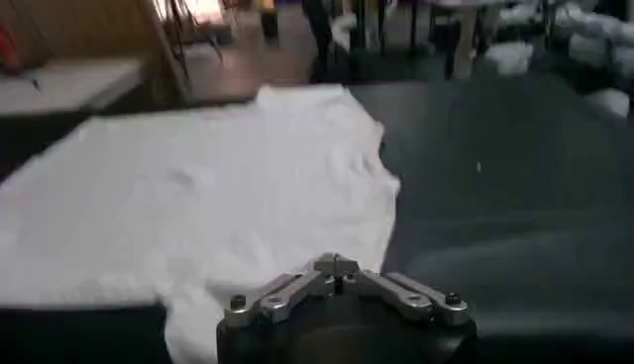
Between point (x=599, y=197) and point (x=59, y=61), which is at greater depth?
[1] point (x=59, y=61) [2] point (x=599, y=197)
1
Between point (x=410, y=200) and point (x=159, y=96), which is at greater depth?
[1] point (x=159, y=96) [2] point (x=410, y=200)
1
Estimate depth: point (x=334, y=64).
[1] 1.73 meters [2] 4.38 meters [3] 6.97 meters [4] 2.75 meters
1
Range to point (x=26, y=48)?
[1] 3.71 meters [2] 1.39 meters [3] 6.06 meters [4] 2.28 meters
2
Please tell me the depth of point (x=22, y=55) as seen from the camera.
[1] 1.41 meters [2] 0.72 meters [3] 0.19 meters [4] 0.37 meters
1
